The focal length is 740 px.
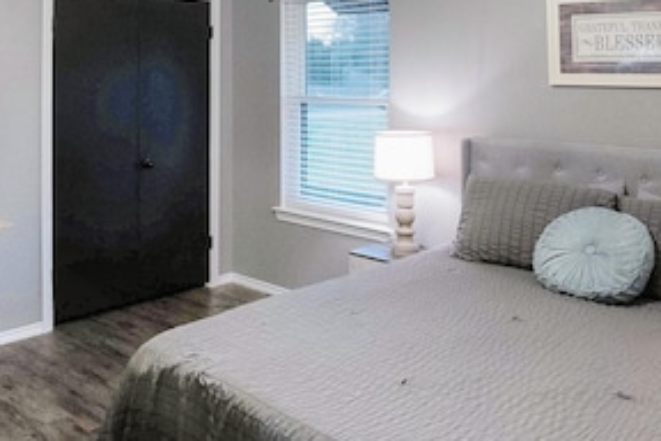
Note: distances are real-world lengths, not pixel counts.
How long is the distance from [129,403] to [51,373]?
1.74 meters

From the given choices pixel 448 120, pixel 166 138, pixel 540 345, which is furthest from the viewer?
pixel 166 138

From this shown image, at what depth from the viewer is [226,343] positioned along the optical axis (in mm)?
2228

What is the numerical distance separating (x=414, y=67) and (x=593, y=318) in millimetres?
1967

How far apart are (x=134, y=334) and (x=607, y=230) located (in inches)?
104

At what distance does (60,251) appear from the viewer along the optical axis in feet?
14.1

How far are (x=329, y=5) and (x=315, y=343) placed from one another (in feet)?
9.63

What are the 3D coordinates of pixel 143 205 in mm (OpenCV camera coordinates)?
(-1218, -100, 4714)

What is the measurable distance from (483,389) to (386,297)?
842 millimetres

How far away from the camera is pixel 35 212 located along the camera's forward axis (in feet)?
13.5

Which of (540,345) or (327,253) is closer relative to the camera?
(540,345)

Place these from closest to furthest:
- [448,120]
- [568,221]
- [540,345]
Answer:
[540,345] < [568,221] < [448,120]

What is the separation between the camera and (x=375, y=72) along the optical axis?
14.6 feet

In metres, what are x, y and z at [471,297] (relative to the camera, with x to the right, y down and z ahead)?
(0.52, 0.28, 2.85)

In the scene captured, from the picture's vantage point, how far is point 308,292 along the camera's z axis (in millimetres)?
2816

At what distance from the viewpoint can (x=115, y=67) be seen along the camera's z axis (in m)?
4.43

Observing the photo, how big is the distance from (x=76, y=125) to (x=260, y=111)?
4.23 feet

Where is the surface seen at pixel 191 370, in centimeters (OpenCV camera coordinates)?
(-39, 42, 206)

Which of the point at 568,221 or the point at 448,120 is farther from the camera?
the point at 448,120

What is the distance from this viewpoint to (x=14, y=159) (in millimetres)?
3981

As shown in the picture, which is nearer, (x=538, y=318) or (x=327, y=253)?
(x=538, y=318)

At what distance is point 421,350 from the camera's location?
89.1 inches

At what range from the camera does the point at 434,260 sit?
3.46m
